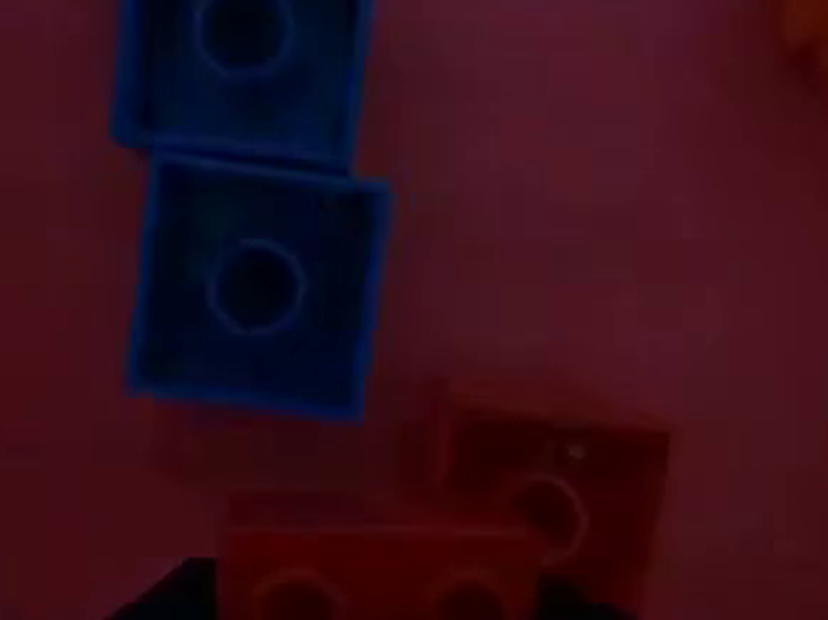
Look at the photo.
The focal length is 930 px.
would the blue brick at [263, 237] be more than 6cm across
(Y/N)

N

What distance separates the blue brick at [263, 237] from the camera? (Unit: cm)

12.6cm

